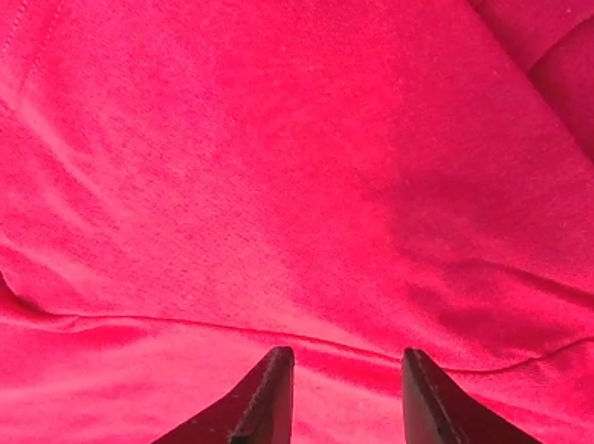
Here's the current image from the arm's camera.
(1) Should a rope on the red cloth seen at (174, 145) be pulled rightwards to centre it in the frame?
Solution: Yes.
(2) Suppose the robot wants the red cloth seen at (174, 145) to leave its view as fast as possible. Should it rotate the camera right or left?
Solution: Right.
